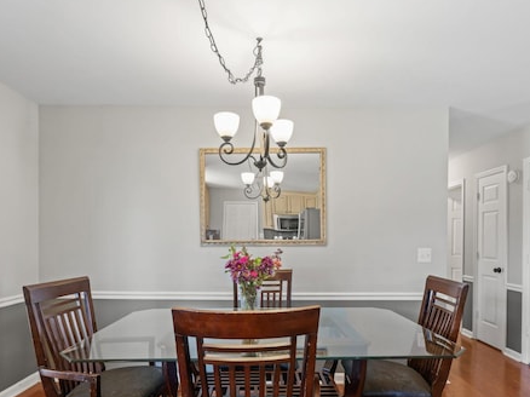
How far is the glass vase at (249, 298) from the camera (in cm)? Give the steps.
Edges: (248, 283), (248, 309)
Real span ≈ 14.5 cm
Apparent span = 309 - 283 = 26 px
Focal length ≈ 400 px
Depth = focal length · real span / apparent span = 400 · 14.5 / 26 = 223.1 cm
